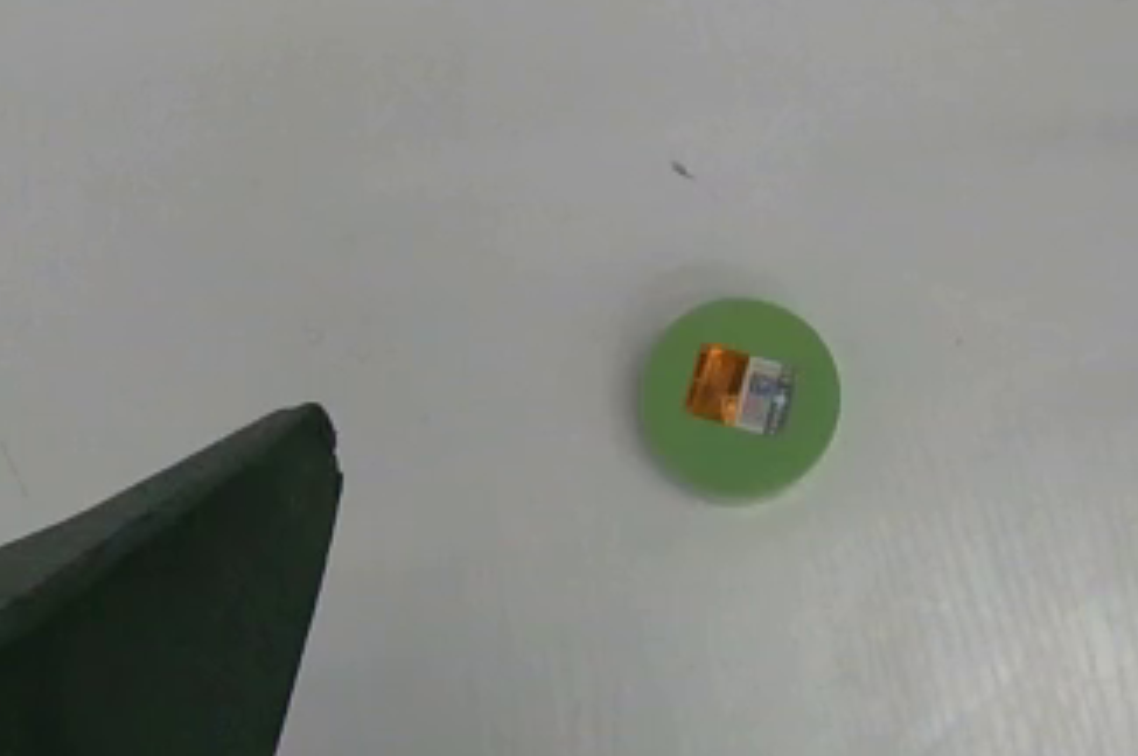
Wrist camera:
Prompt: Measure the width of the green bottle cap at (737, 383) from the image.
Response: 1.9 in.

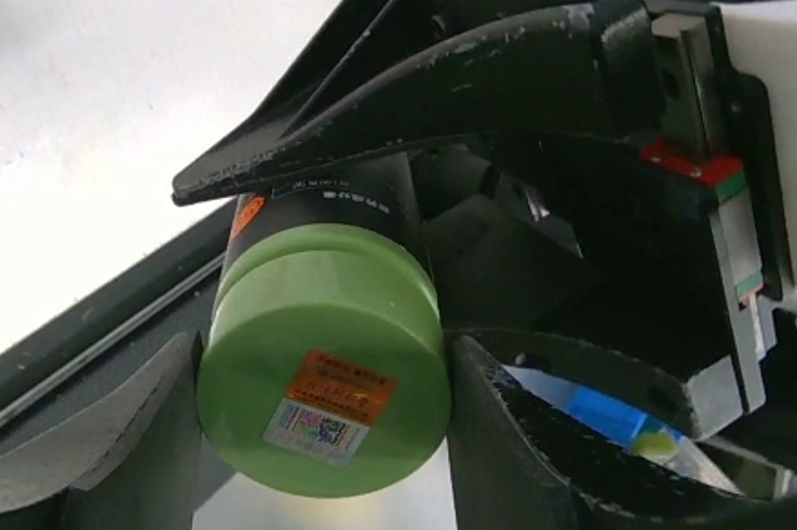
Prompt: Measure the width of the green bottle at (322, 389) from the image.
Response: 1.8 in.

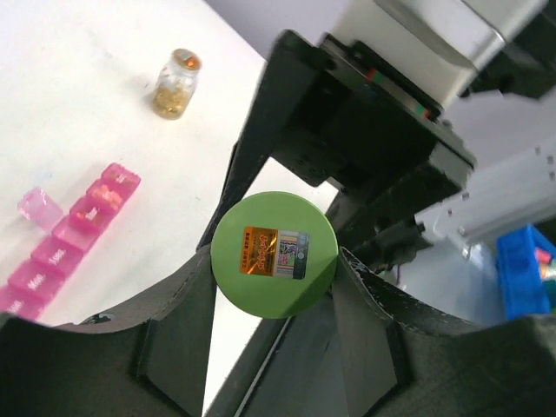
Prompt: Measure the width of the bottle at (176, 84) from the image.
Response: 1.9 in.

